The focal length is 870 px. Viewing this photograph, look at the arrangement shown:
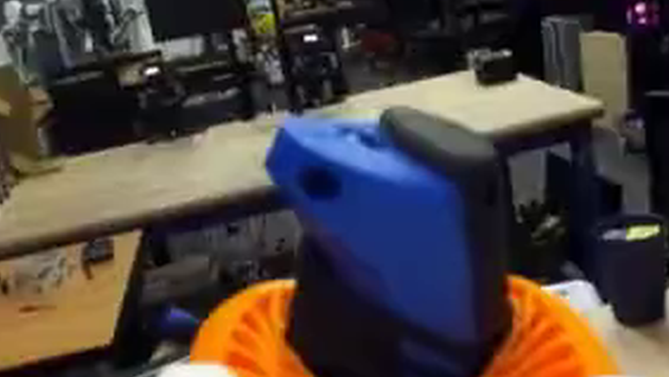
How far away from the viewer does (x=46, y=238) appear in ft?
7.335

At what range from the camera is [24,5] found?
5146mm

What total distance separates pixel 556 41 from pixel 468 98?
240.8cm

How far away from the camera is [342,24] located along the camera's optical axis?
553.2 cm

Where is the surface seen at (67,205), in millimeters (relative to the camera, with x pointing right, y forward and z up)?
(-750, 2507, -49)

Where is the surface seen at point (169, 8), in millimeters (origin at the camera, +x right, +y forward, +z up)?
(-820, 4478, 902)

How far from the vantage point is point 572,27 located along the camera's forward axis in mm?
4951

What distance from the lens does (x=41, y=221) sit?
2.378 metres

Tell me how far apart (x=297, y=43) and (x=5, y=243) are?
9.888 feet

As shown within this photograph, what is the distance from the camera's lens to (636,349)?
2.886ft

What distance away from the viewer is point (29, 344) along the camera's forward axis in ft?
4.946

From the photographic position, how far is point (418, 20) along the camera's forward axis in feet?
19.445

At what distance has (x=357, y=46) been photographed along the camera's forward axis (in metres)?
5.967

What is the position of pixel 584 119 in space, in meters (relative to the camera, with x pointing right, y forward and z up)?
(0.722, 2.474, 0.198)

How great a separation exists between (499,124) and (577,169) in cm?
36.0
